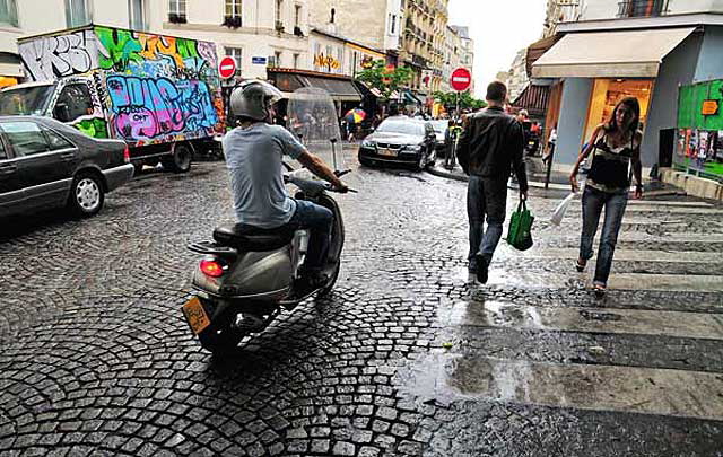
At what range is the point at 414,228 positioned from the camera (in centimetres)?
777

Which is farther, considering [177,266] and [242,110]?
[177,266]

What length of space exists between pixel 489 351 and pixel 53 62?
1198cm

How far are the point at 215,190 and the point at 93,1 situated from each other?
483 inches

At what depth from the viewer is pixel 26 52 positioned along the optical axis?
1183 centimetres

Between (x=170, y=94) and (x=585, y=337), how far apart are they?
39.6 feet

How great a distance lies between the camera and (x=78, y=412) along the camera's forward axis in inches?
117

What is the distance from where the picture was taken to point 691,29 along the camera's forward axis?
13.6 m

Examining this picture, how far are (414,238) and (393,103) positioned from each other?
131ft

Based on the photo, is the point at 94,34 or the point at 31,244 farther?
the point at 94,34

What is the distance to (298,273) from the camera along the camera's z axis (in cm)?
426

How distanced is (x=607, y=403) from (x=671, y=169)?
11.9m

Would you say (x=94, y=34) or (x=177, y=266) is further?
(x=94, y=34)

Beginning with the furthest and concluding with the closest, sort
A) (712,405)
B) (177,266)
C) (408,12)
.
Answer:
(408,12) → (177,266) → (712,405)

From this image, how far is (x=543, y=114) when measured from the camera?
29078 mm

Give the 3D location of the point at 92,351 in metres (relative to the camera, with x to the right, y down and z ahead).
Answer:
(-2.00, 0.91, 3.73)

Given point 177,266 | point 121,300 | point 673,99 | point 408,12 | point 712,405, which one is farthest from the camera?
point 408,12

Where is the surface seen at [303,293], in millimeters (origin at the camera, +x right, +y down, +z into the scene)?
(-480, 541, 4152)

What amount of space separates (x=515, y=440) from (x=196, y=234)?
538cm

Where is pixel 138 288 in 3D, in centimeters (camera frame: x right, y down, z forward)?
(-220, 59, 497)

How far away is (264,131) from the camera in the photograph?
11.6 feet

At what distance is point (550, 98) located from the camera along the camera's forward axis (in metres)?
23.1

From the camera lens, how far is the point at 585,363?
3.64 m
